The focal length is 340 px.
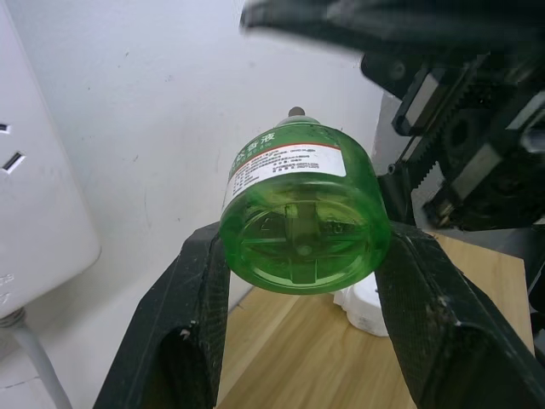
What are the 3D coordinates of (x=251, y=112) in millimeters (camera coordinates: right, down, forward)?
(-17, -85, 313)

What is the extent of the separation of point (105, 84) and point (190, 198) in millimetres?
107

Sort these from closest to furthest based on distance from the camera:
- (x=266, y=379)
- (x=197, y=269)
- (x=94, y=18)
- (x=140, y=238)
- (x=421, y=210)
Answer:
(x=197, y=269)
(x=421, y=210)
(x=94, y=18)
(x=140, y=238)
(x=266, y=379)

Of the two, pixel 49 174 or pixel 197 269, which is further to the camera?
pixel 49 174

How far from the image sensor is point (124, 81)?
19.4cm

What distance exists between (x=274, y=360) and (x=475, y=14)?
331 mm

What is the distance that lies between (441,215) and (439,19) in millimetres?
63

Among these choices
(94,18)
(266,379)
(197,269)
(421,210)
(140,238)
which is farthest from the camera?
(266,379)

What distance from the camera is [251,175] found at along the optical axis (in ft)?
0.260

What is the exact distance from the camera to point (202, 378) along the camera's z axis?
2.47 inches

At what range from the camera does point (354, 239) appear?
0.079 m

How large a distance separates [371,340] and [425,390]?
0.316 meters

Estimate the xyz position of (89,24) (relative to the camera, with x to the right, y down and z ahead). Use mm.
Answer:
(-92, -92, 169)

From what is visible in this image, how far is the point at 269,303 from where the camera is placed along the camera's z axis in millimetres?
396

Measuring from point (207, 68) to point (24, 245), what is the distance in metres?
0.175

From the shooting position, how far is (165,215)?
24.8 cm

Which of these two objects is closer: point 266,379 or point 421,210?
point 421,210

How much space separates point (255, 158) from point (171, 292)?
0.127 ft

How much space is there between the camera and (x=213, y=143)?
0.276 metres

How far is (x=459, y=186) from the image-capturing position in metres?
0.099

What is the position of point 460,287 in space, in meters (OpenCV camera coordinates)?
(0.037, 0.016, 0.063)

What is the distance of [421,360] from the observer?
0.065m

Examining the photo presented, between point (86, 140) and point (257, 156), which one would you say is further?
point (86, 140)
